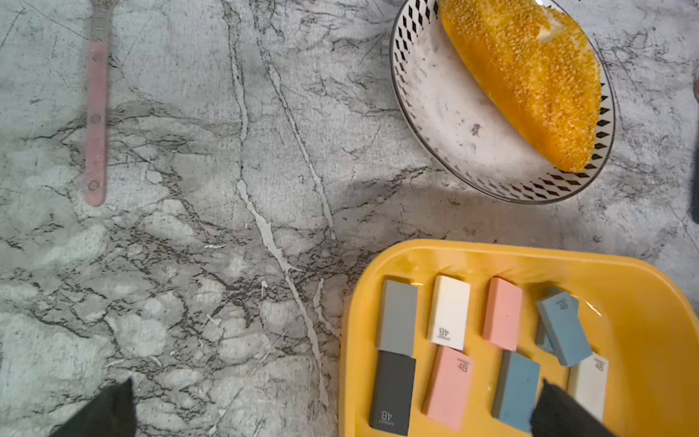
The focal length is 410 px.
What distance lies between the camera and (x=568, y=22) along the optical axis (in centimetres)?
30.9

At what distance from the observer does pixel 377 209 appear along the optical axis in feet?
1.042

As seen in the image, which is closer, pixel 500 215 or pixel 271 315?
pixel 271 315

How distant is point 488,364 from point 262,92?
0.253 meters

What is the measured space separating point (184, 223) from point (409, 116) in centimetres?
17.7

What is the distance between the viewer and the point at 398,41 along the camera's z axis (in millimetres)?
317

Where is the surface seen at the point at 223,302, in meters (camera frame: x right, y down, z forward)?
(-0.085, 0.052, 0.275)

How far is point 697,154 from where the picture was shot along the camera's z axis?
16.38 inches

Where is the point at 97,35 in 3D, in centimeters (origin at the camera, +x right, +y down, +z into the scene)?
(-19.2, -13.0, 28.6)

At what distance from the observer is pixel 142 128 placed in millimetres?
283

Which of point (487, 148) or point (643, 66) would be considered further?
point (643, 66)

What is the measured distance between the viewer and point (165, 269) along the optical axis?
269 mm

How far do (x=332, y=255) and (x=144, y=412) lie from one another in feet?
0.486

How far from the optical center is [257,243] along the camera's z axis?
0.288m

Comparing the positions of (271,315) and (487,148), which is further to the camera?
(487,148)

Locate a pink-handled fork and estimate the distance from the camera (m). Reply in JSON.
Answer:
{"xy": [97, 103], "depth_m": 0.275}

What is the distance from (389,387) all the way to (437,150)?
6.52 inches

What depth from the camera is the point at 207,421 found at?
25.9cm
